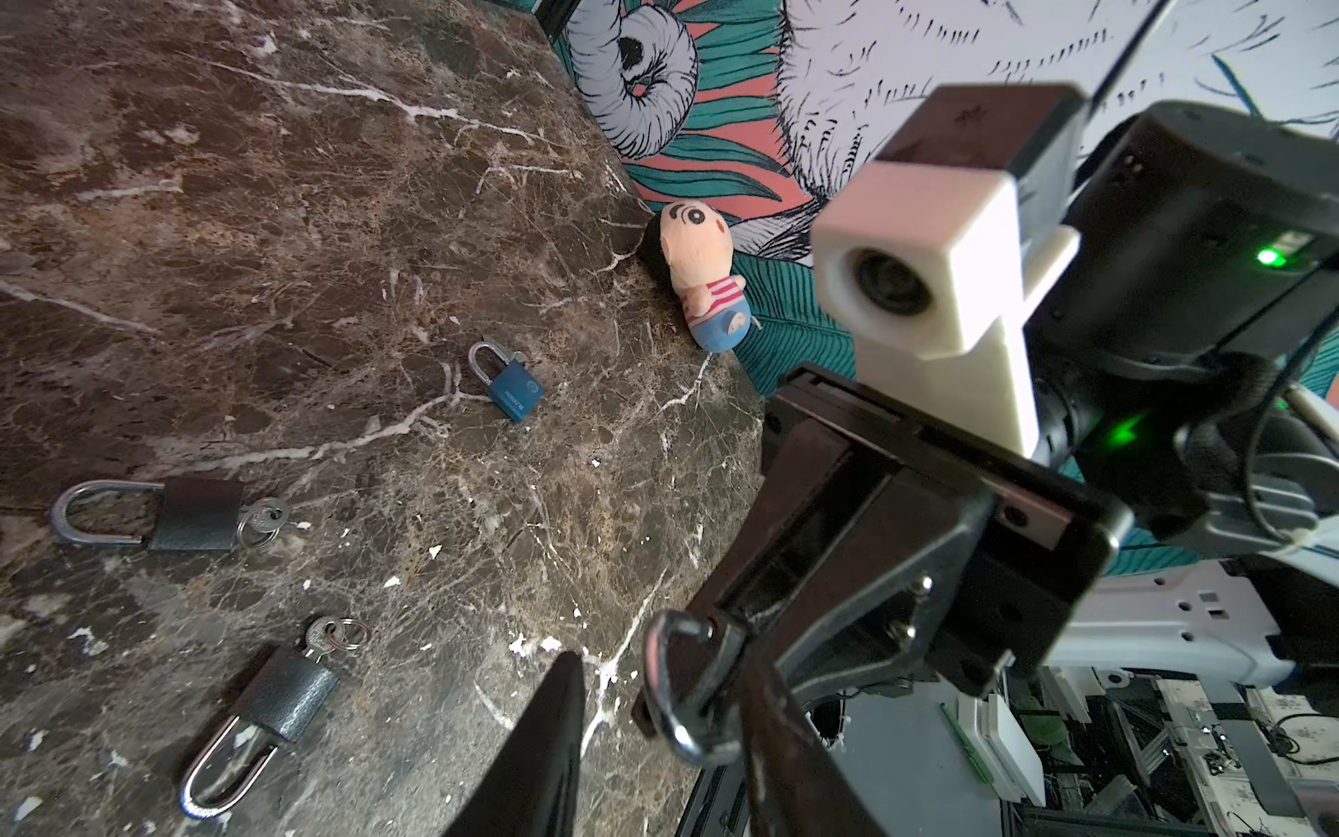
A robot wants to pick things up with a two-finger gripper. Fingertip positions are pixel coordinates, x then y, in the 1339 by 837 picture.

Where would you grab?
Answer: [[473, 412], [534, 353]]

